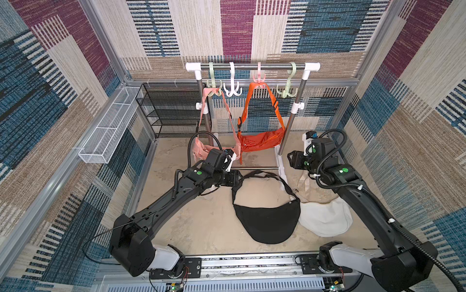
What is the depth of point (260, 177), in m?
1.01
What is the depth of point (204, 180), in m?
0.57
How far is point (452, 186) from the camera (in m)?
0.56
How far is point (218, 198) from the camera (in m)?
0.94
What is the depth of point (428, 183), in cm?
62.9
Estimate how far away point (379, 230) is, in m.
0.43
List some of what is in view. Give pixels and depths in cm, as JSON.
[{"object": "black crossbody bag", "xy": [270, 225], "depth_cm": 82.9}, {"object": "black mesh shelf rack", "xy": [175, 104], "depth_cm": 109.2}]
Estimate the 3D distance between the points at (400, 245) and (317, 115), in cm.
89.8
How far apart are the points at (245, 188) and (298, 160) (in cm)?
38.1
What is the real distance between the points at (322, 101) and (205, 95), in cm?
74.0
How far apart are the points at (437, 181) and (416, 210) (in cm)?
14.3
